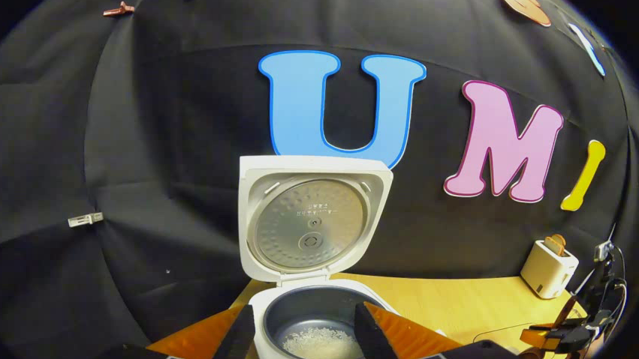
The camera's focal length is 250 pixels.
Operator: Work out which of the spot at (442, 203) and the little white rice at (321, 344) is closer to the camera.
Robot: Pretty sure it's the little white rice at (321, 344).
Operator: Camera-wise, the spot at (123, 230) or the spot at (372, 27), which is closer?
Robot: The spot at (372, 27) is closest.
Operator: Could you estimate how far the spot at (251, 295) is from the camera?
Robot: Depth: 21 inches.
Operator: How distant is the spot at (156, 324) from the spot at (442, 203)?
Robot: About 35 inches.
